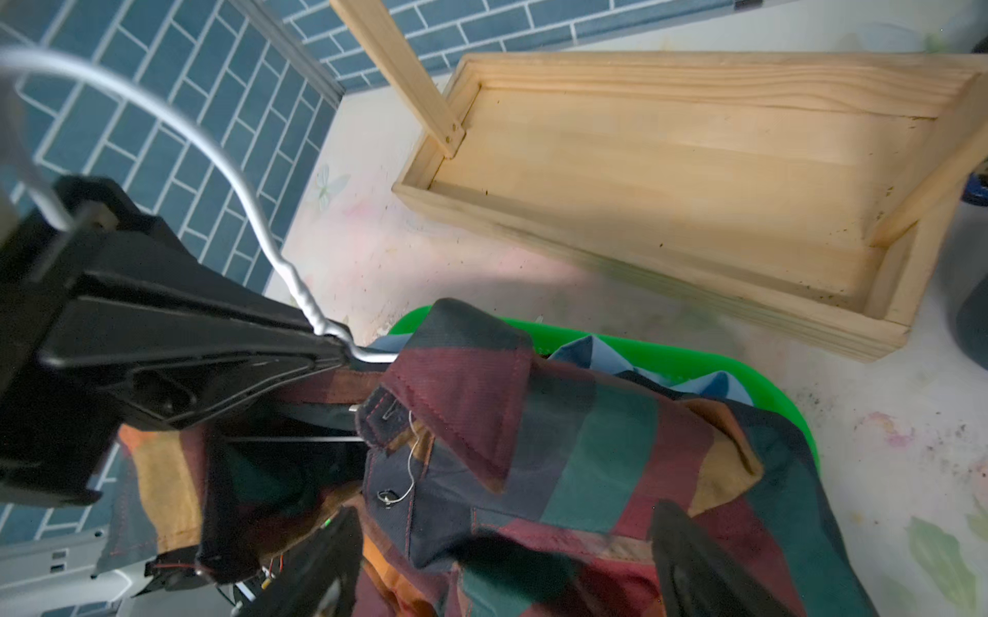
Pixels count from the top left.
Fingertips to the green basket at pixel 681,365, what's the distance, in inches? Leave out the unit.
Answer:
9
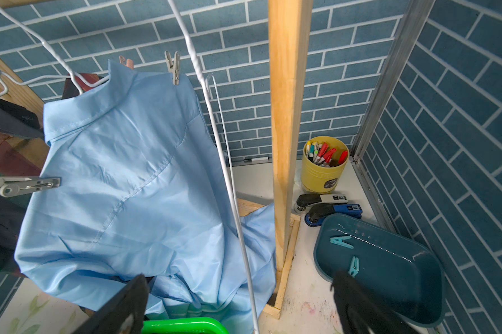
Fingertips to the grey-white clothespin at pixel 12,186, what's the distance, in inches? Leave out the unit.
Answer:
10
